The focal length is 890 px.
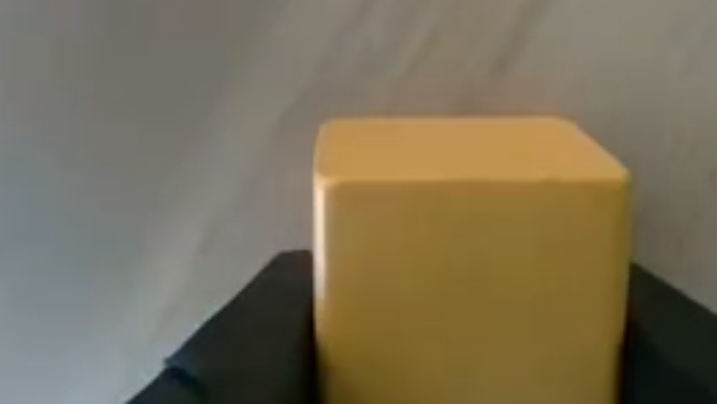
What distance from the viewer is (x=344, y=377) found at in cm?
8.5

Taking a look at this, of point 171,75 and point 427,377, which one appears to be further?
point 171,75

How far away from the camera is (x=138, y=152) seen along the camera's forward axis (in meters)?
0.121

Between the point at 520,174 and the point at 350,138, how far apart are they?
1.07 inches

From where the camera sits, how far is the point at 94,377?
12.8 centimetres

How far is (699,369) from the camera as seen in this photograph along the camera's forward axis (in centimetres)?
7.4

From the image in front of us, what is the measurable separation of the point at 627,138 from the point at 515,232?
43 mm

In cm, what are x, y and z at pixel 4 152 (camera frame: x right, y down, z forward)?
(-4.9, -0.7, 12.3)

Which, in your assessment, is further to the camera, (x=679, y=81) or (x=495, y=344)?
(x=679, y=81)

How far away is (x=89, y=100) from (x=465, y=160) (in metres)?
0.058

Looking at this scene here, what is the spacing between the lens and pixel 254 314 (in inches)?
3.44

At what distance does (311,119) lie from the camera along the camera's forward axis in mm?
119

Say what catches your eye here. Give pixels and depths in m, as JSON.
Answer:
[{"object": "small orange cube", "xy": [471, 287], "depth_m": 0.082}]

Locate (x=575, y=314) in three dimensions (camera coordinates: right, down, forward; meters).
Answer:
(0.020, 0.010, 0.083)

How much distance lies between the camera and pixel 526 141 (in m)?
0.097

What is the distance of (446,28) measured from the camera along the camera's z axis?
0.378ft

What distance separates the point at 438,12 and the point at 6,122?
6.1 centimetres
